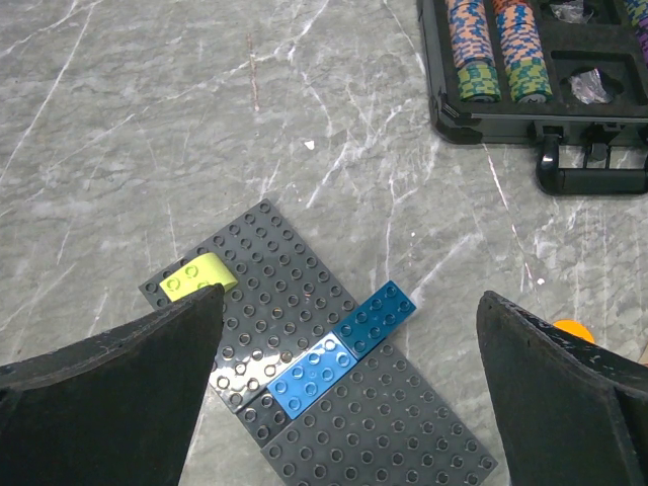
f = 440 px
From where the picture was taken, the case handle near (x=597, y=172) is about forty-three centimetres away.
